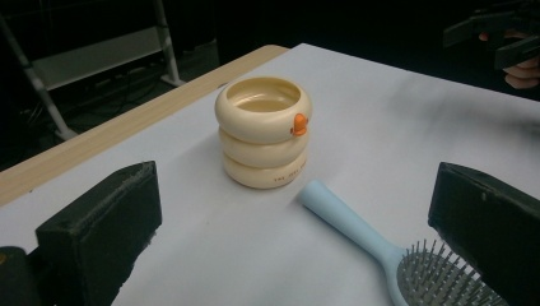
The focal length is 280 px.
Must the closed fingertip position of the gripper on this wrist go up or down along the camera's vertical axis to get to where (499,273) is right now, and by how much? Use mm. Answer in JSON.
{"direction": "down", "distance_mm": 23}

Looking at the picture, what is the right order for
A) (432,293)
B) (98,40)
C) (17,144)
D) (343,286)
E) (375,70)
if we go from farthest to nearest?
(98,40)
(17,144)
(375,70)
(343,286)
(432,293)

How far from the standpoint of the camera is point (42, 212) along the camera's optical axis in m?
0.292

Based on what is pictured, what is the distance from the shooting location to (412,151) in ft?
1.246

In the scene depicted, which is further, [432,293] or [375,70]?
[375,70]

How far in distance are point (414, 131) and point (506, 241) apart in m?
0.384

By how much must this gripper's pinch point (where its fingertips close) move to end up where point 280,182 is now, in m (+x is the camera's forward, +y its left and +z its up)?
(0.197, -0.002, -0.026)

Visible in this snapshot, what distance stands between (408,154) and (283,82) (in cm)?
20.0

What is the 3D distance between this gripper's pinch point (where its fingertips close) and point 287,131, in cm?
15.8

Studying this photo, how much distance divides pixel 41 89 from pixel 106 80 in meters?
0.701

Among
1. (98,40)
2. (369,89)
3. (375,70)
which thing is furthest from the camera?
(98,40)

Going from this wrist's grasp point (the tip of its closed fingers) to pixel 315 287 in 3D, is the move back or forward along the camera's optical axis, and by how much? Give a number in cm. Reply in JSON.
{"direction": "forward", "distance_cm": 12.4}

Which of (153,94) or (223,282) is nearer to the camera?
(223,282)

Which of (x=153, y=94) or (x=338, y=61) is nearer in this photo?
(x=338, y=61)

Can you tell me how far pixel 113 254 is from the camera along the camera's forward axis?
6.4 centimetres

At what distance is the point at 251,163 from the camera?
0.951 feet

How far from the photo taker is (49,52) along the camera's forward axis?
136.9 cm

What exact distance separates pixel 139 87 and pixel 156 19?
1.570 ft

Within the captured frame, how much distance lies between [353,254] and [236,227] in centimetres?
11.7

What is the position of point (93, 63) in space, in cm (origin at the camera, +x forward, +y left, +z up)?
(154.3, 99.2, 50.6)

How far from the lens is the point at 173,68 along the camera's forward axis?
6.299 feet

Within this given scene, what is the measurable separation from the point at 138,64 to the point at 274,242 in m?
2.215

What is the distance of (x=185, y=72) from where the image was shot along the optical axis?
2.152 meters

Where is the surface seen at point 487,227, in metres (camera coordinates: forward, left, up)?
(0.071, -0.056, -0.019)

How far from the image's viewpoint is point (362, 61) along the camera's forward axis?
1.994 ft

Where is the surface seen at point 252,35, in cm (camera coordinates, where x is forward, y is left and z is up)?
(147.2, 9.2, 62.9)

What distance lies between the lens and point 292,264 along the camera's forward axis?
0.253m
